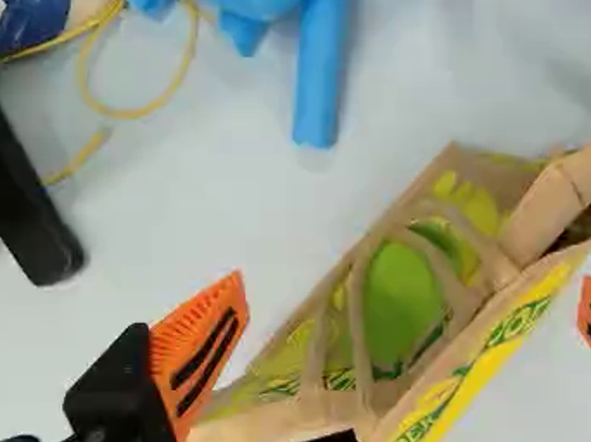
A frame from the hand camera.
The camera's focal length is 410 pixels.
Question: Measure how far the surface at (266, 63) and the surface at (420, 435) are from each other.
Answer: 52.3 centimeters

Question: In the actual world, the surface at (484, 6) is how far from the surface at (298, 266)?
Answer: 46.6 centimeters

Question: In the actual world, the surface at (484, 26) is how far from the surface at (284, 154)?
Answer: 34.7 centimeters

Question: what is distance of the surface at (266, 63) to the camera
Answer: 62.7 centimeters

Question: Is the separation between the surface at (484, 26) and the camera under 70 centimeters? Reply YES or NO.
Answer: YES

